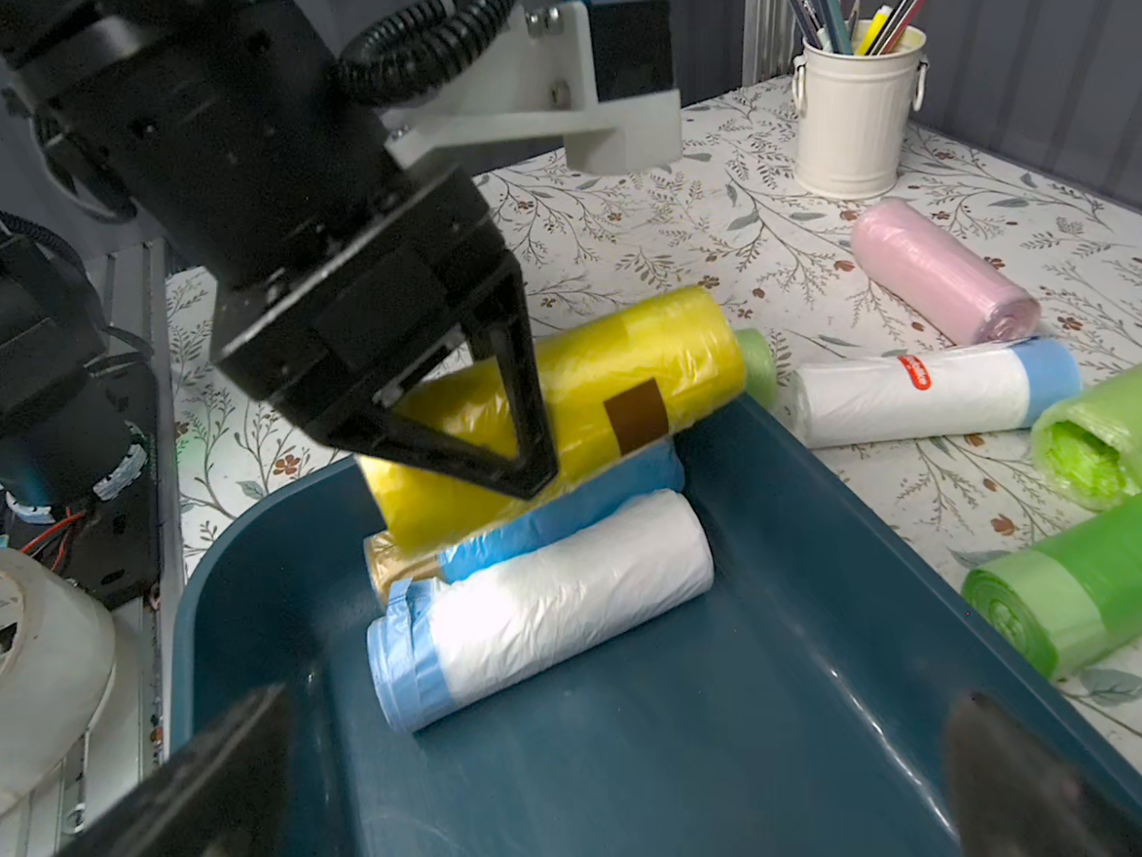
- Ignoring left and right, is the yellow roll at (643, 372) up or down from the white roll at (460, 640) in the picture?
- up
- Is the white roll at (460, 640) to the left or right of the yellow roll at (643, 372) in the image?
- left
